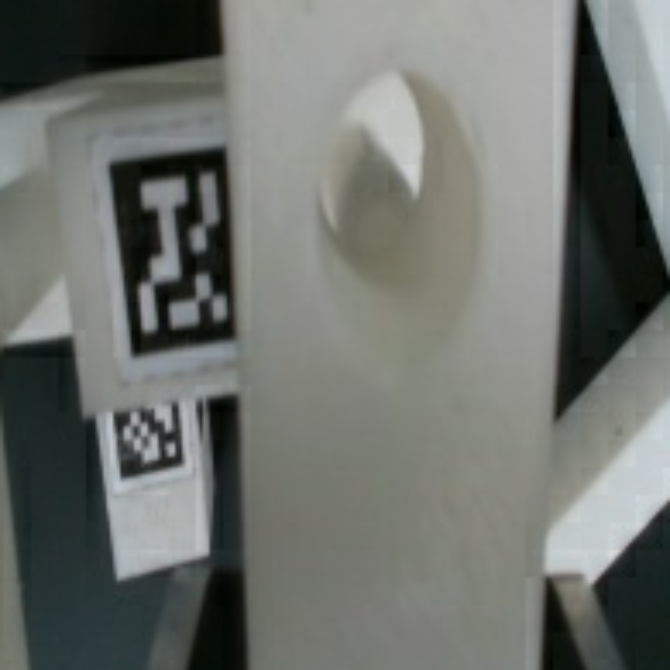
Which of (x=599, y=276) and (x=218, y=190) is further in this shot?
(x=599, y=276)

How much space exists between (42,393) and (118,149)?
13.5 cm

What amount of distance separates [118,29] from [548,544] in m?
0.177

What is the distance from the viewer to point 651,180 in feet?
0.631

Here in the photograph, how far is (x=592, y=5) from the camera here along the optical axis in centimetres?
18.3

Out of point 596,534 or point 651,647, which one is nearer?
point 596,534

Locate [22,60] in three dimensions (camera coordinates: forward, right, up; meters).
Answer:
(0.182, -0.105, 0.052)

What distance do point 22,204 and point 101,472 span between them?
115mm

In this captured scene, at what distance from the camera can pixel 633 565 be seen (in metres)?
0.230

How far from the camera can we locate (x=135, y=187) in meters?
0.094

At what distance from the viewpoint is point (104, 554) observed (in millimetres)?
216

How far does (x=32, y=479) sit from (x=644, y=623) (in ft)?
0.831

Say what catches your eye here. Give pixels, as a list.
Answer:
- round dimple (389,180)

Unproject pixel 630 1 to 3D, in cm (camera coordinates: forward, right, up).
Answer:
(16.2, 8.9, 5.6)

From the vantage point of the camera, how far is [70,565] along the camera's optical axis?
216 mm

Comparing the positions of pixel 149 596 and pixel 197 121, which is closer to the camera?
pixel 197 121

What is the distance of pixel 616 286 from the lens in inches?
8.16

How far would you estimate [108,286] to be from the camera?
0.097m
